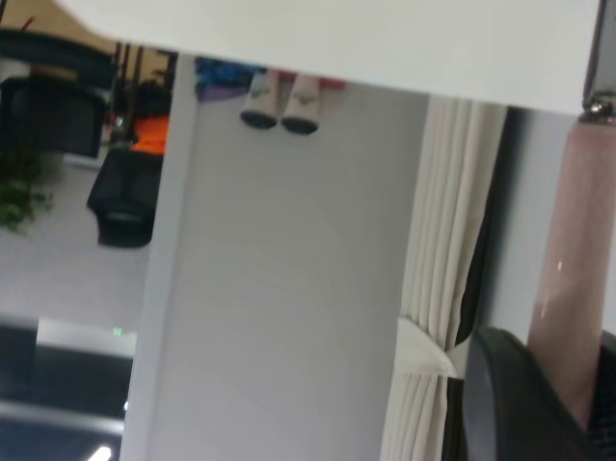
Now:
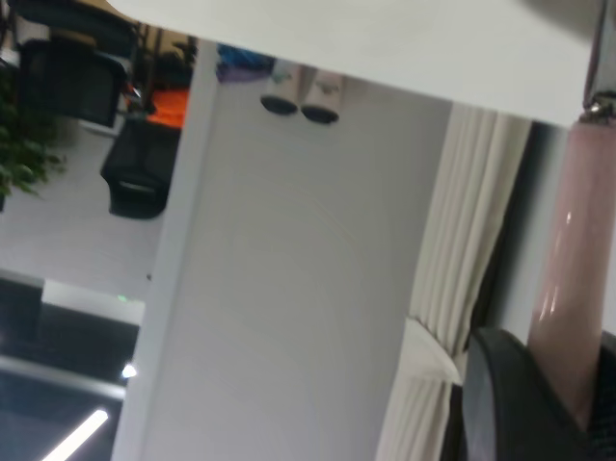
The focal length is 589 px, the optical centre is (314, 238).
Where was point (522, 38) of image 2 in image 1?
[473, 10]
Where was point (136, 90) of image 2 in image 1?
[117, 120]
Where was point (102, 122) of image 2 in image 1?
[86, 154]
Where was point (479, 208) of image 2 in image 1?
[460, 203]
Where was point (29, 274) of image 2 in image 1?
[22, 315]
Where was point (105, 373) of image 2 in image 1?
[104, 409]
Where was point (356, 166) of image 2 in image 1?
[338, 174]
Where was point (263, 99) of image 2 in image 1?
[243, 115]
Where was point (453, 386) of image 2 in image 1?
[449, 380]
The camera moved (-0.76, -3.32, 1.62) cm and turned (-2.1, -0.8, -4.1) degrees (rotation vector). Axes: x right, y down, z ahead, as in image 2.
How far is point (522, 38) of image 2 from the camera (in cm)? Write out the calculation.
Same point in image 1: (473, 10)
Lens distortion: small
Corrected for the turn = (473, 10) rotated by (2.1, 0.8, 4.1) degrees = (501, -4)
Parallax in y = -4 - 38 = -42 px
Pixels from centre = -4 - 238 = -242 px
Depth = (focal length * move down - pixels from centre * move ahead) / parallax = (589 * (-3.32) - (-242) * 1.62) / (-42) = (-1955.48 - (-392.04)) / (-42) = -1563.44 / (-42) = 37.2 cm
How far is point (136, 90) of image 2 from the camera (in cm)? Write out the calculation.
Same point in image 1: (117, 120)
Lens distortion: small
Corrected for the turn = (117, 120) rotated by (2.1, 0.8, 4.1) degrees = (134, 84)
Parallax in y = 84 - 90 = -6 px, too small to triangulate
Depth ~ 316.4 cm
